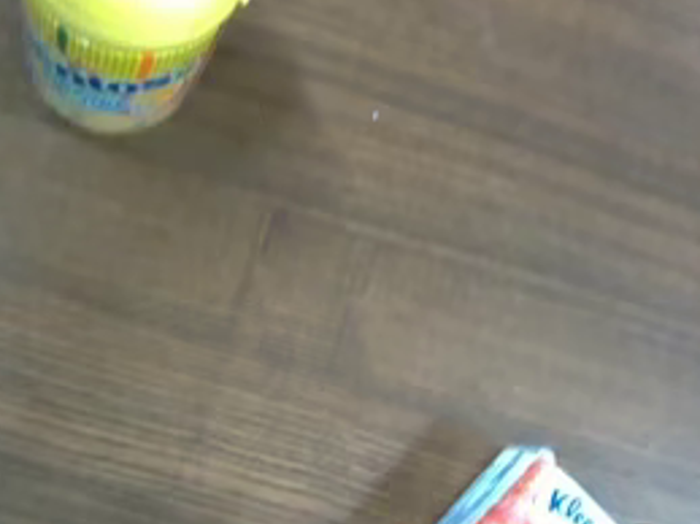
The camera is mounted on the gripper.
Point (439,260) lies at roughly 0.31 m from the camera.
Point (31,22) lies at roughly 0.22 m from the camera.
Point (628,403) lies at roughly 0.33 m from the camera.
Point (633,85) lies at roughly 0.35 m from the camera.
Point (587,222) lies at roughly 0.33 m from the camera.
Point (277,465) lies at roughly 0.28 m from the camera.
